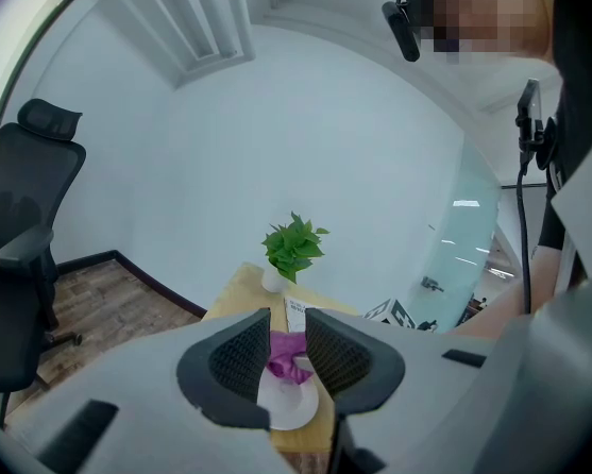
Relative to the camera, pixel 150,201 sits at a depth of 975 mm.
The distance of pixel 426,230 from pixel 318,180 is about 951 mm.
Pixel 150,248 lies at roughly 1033 mm from the camera.
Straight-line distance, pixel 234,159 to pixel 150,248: 1001 mm.
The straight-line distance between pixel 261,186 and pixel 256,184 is 38 mm.
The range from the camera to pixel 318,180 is 1005 mm.
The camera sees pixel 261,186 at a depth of 999 mm.
